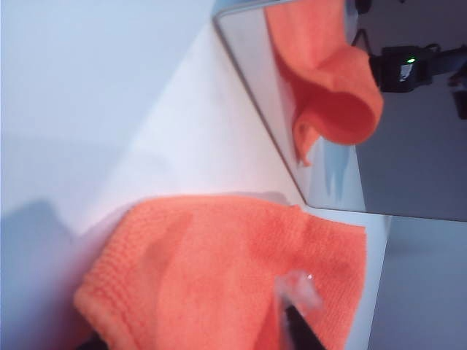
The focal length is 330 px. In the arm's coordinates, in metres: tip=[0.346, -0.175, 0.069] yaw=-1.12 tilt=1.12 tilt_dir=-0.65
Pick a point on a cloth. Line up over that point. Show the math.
Cloth: at (180, 278)
Spot straight below the gripper: (136, 287)
Gap right in the picture ≈ 0.029 m
Gap up in the picture ≈ -0.009 m, after correcting for the viewing angle (in raw pixels, the point is above the landing spot)
Picture right, in the arm's axes = (cos(yaw), sin(yaw)) = (cos(-1.12), sin(-1.12)) = (0.436, -0.900)
Picture up, in the arm's axes = (-sin(yaw), cos(yaw)) = (0.900, 0.436)
Move = gap right * picture right + gap up * picture up = 0.029 * (0.436, -0.900) + (-0.009) * (0.900, 0.436) = (0.005, -0.030) m
Target = tip + move = (0.346, -0.175) + (0.005, -0.030) = (0.351, -0.205) m
Distance to move = sqrt(0.005^2 + (-0.030)^2) = 0.030 m
Lined up to begin with (within 0.02 m)? 0.030 >= 0.02, so no
